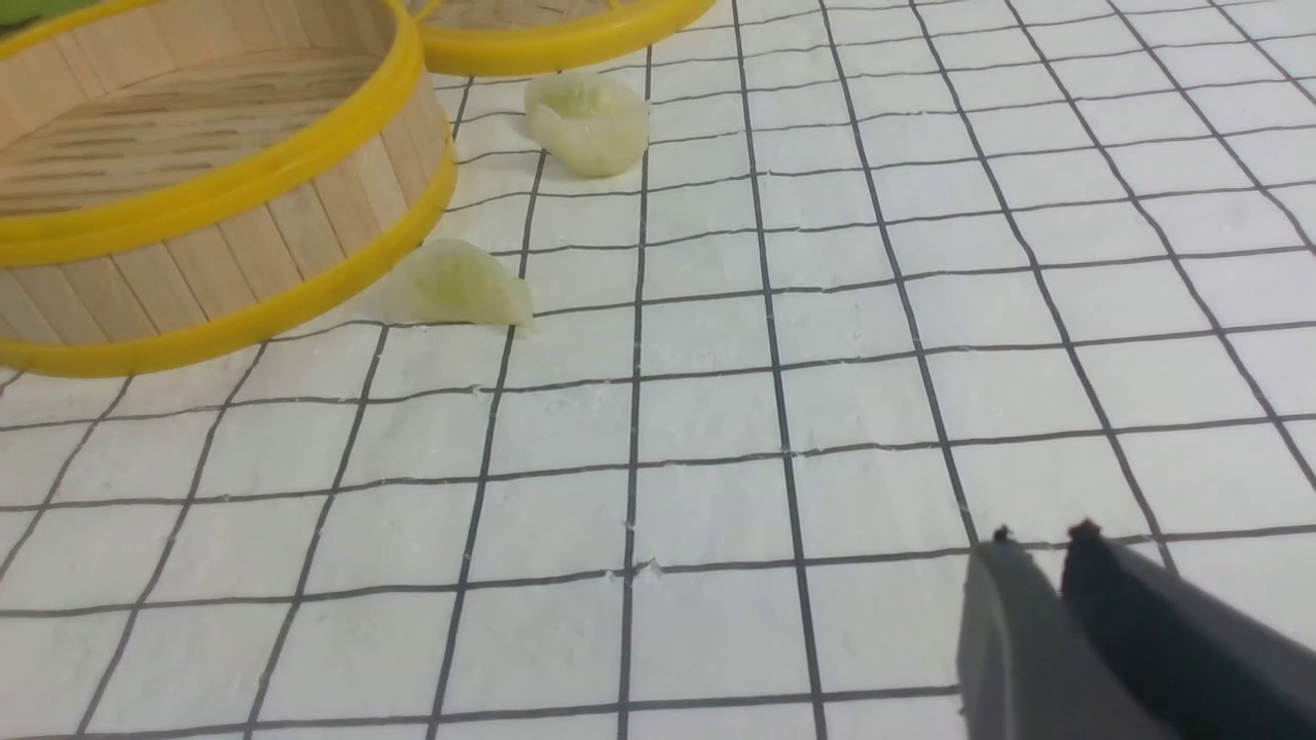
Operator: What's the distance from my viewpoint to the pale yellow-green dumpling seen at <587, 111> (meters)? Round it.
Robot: The depth is 0.45m.
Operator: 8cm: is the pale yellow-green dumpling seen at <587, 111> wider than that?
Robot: no
